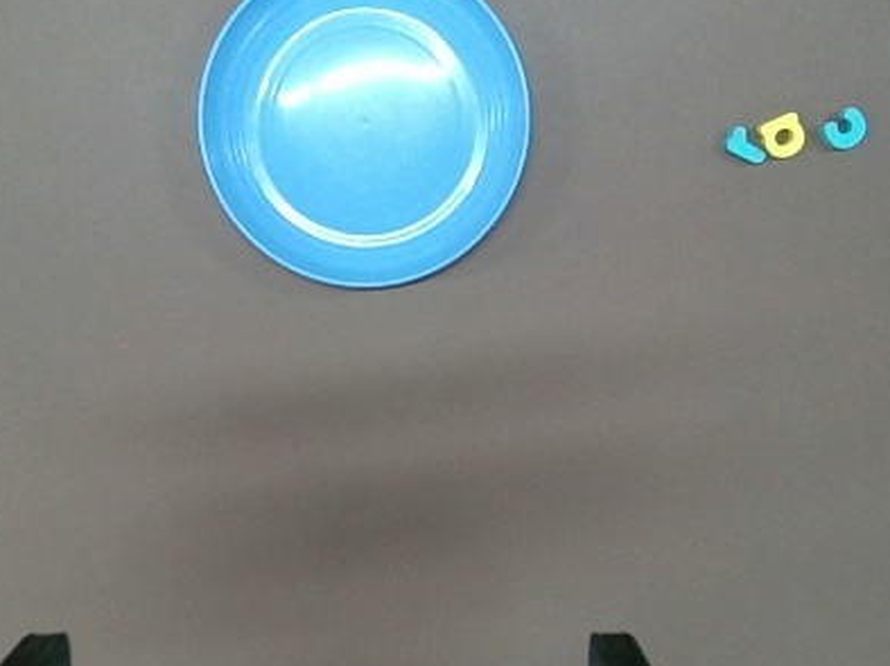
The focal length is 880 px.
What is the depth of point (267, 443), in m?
0.578
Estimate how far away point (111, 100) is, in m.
0.544
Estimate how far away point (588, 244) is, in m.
0.556
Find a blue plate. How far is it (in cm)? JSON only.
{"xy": [364, 86], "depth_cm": 53.7}
